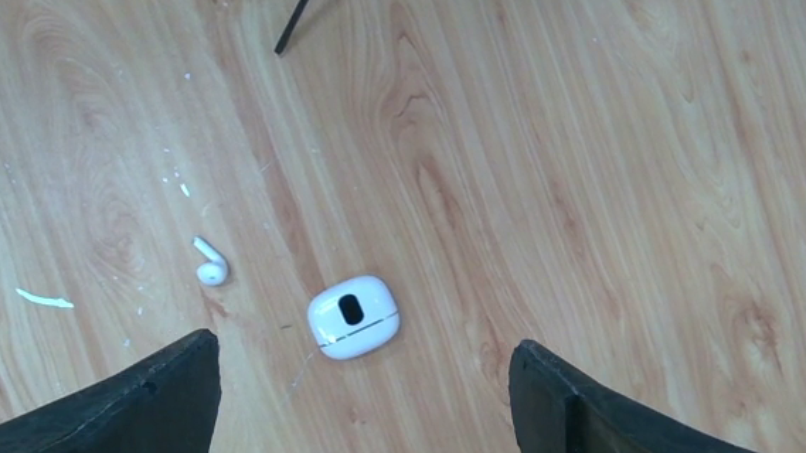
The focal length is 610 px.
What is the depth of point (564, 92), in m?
0.41
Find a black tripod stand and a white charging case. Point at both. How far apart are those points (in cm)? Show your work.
Black tripod stand: pixel (291, 26), depth ≈ 37.0 cm
White charging case: pixel (354, 319), depth ≈ 36.9 cm
Gap in the image plane ≈ 18.3 cm
Depth gap = 37.0 - 36.9 = 0.1 cm
Straight-line distance = sqrt(gap in the image plane^2 + depth gap^2) = sqrt(18.3^2 + 0.1^2) = 18.3 cm
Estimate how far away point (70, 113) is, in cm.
36.7
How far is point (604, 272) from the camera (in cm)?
41.5
